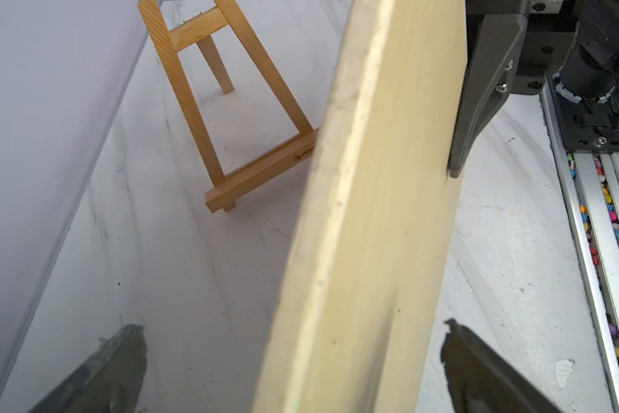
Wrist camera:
fingertip-to-easel at (265, 172) lateral offset (inches):
1.9 left
the easel at (265, 172) depth along approach from fingertips (inches):
12.9
